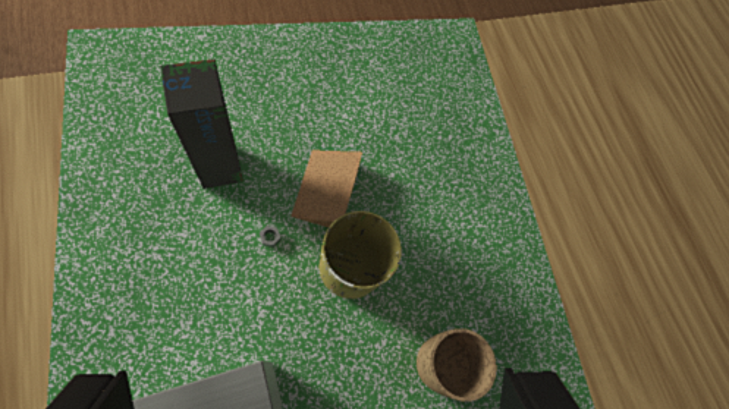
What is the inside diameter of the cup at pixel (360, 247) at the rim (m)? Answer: roughly 0.057 metres
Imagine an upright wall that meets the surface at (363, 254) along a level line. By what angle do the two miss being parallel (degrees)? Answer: roughly 89 deg
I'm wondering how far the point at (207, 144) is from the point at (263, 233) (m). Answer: roughly 0.093 metres
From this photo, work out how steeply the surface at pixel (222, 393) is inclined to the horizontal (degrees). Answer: roughly 0 deg
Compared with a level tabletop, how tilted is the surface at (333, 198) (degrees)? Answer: roughly 28 deg
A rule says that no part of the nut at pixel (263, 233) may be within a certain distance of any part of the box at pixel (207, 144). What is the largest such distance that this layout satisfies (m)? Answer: roughly 0.050 metres
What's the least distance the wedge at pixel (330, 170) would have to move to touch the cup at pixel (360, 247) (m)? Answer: roughly 0.007 metres
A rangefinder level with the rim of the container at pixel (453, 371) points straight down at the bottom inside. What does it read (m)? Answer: roughly 0.042 metres
